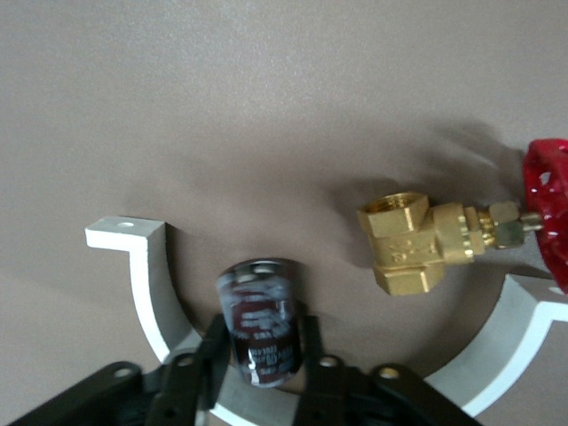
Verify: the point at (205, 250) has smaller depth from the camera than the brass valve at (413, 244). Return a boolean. False
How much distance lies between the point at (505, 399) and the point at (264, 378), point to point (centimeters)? Around 11.7cm, point to point.
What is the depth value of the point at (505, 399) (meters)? Roughly 0.161m from the viewpoint.
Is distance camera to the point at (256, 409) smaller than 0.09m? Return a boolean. False
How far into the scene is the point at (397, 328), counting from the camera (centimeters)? Roughly 15.7cm.
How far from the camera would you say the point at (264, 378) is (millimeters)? It's 136mm away.
